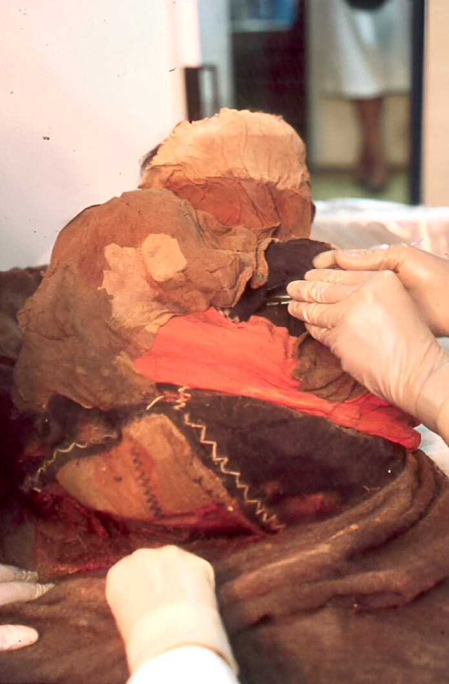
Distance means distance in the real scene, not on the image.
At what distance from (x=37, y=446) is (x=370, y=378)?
0.45m

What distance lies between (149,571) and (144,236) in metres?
0.39

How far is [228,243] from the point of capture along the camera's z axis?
1.01 meters

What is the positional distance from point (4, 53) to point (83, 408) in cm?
54

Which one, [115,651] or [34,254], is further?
[34,254]

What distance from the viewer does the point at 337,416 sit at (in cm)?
99

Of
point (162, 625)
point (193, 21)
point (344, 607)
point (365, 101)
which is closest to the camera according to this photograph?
point (162, 625)

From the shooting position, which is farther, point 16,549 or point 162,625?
point 16,549

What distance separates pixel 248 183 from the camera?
3.82 ft

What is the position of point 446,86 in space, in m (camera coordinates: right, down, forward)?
(0.41, -0.47, 1.39)

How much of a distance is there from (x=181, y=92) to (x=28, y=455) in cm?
60

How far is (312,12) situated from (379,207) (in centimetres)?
56

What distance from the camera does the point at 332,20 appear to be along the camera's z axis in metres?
1.27

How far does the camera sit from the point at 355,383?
98cm

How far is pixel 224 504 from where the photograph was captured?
964 mm

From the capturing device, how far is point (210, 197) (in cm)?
117

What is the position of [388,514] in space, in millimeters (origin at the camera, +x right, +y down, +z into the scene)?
(215, 227, 997)

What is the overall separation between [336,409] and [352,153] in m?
0.59

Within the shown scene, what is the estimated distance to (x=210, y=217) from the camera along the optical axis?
1.05 metres

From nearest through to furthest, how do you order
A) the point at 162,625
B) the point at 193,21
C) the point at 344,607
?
the point at 162,625 → the point at 344,607 → the point at 193,21

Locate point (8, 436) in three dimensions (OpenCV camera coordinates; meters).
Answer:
(-0.30, 0.13, 1.04)

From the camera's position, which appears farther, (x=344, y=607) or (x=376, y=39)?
(x=376, y=39)

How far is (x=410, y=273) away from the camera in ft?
3.20
